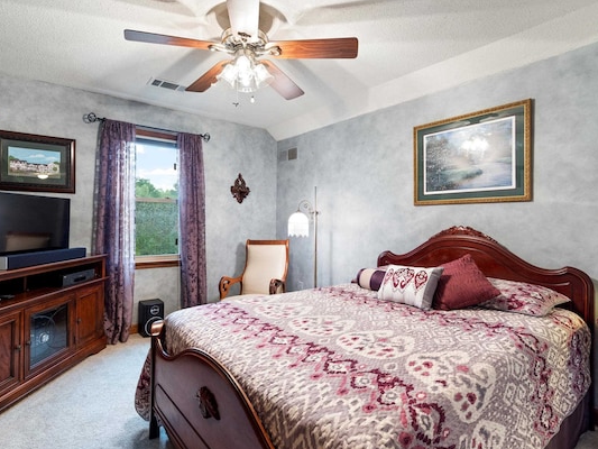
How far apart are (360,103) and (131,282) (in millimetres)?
3247

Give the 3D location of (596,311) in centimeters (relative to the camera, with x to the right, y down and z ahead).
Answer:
(199, 58, 237)

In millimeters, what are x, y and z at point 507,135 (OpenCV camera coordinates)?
(1643, -708, 2731)

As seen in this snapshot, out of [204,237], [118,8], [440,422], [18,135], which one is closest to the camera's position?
[440,422]

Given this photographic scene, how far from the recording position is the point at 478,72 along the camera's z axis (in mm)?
2854

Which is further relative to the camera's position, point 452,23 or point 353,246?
point 353,246

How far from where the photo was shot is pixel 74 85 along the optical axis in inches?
131

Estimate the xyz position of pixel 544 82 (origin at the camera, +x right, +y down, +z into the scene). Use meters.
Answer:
(1.81, -1.05, 2.56)

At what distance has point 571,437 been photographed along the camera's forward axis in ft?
6.89

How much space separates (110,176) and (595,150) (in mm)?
4246

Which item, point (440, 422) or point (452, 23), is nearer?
point (440, 422)

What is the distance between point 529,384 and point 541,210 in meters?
1.50

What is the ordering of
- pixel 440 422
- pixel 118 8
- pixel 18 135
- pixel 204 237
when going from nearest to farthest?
pixel 440 422
pixel 118 8
pixel 18 135
pixel 204 237

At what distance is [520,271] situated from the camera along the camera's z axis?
265 cm

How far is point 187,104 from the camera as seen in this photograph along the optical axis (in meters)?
3.91

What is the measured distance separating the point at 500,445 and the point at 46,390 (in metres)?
3.07

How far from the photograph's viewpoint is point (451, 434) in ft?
3.75

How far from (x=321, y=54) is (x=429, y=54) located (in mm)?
1235

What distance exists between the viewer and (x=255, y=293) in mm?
4202

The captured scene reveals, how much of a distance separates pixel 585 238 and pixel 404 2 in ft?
6.56

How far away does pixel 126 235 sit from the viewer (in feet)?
11.9

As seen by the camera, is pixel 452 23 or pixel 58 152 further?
pixel 58 152

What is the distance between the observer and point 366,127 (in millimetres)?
3763
